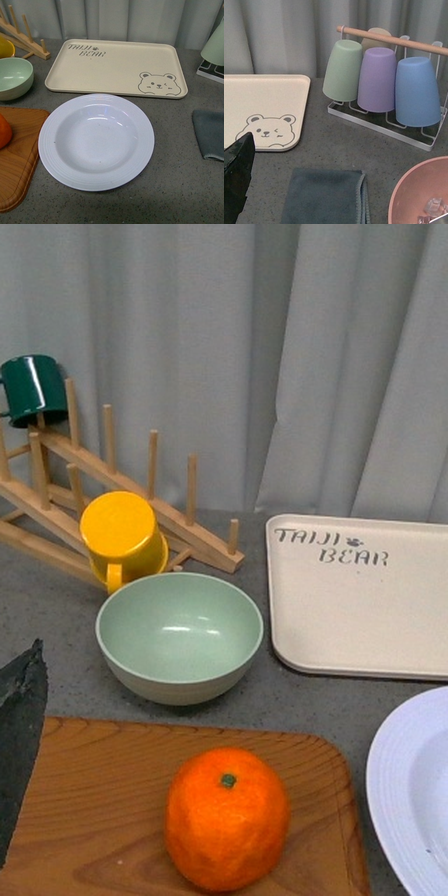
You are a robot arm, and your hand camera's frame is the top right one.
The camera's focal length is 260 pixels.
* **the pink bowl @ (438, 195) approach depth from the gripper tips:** 14.6 cm
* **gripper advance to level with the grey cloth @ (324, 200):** 16.3 cm
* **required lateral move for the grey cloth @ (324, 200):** left
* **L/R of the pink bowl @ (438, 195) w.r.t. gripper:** right
